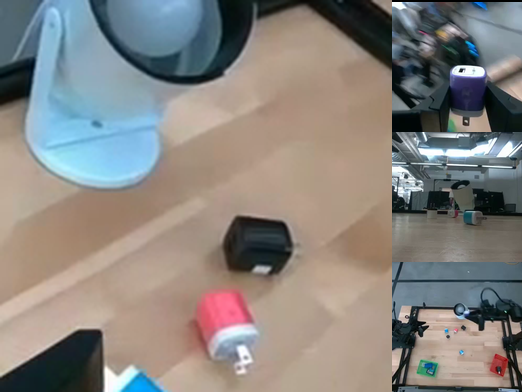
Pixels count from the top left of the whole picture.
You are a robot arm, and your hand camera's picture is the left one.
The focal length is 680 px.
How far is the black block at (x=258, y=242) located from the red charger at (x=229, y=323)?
roughly 7.8 centimeters
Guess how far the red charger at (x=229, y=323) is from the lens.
roughly 41.9 centimeters
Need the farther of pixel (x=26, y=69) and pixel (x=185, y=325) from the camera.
pixel (x=26, y=69)
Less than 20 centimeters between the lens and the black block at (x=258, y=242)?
no
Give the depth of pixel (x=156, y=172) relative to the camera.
roughly 53.3 centimeters
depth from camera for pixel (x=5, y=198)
roughly 46.1 centimeters
